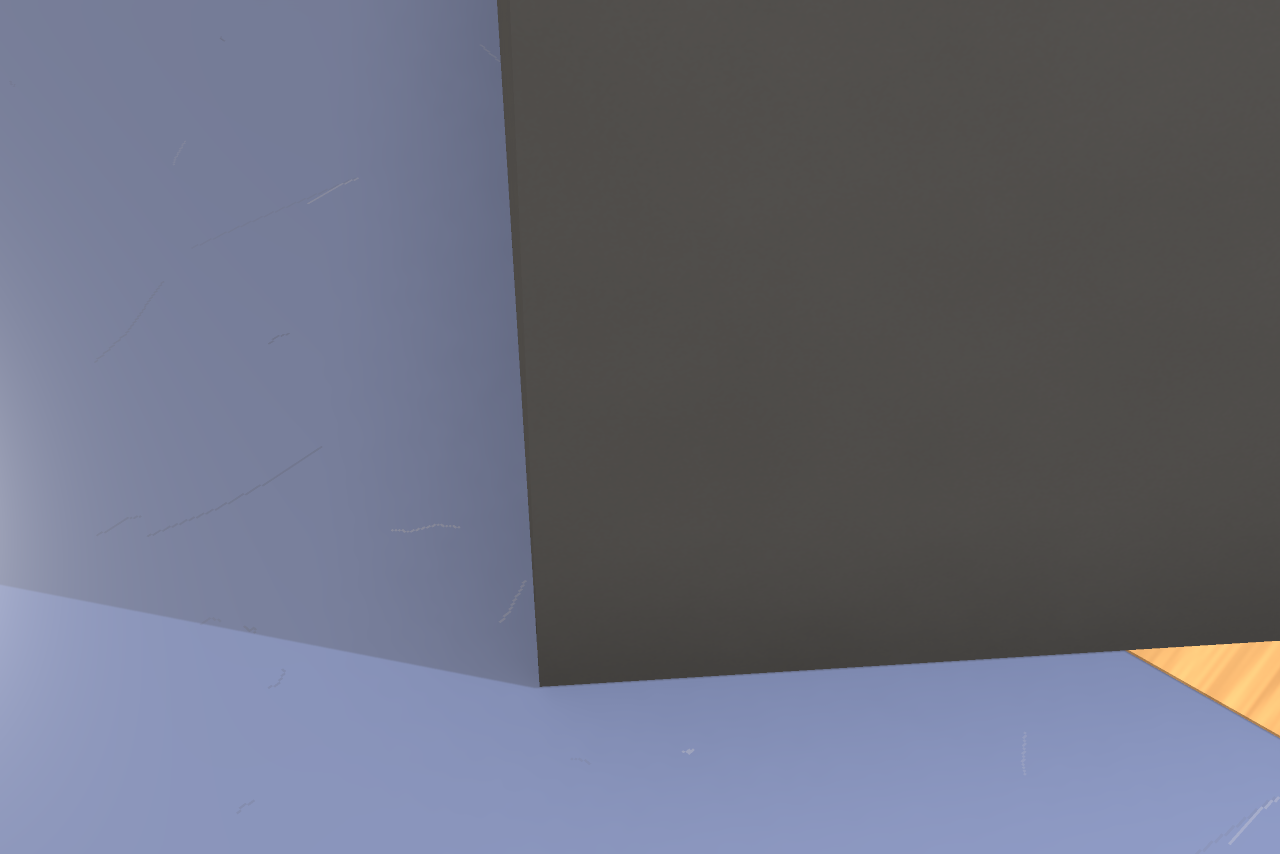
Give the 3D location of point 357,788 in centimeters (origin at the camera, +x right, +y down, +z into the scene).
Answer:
(-4.6, 5.9, 33.1)

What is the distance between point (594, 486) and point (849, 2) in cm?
9.2

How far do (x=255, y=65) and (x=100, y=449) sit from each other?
0.13 meters

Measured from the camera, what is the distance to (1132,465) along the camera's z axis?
1.042 ft

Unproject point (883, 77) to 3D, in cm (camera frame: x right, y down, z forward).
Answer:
(3.1, -4.5, 26.0)

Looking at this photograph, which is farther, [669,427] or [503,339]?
[503,339]

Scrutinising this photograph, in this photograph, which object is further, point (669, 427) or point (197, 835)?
point (197, 835)

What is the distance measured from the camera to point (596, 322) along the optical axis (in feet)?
0.94

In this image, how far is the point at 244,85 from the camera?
46.7 cm

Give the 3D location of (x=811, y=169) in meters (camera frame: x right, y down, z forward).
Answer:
(0.023, -0.034, 0.270)

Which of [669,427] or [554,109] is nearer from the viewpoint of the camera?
[554,109]

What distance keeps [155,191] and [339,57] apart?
0.201 feet

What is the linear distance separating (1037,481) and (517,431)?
0.366 feet

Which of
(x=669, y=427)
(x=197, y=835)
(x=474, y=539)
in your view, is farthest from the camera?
(x=474, y=539)

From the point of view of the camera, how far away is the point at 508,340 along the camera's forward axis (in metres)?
0.41

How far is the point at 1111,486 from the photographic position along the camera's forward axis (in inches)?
12.63

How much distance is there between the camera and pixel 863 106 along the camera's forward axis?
0.864ft

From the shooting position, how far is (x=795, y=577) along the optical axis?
1.083ft

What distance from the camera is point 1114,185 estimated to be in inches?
10.89

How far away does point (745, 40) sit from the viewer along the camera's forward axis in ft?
0.83

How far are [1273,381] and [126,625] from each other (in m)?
0.20

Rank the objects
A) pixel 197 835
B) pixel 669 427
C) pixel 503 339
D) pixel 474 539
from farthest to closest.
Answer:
pixel 503 339
pixel 474 539
pixel 197 835
pixel 669 427

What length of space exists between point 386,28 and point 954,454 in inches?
8.91
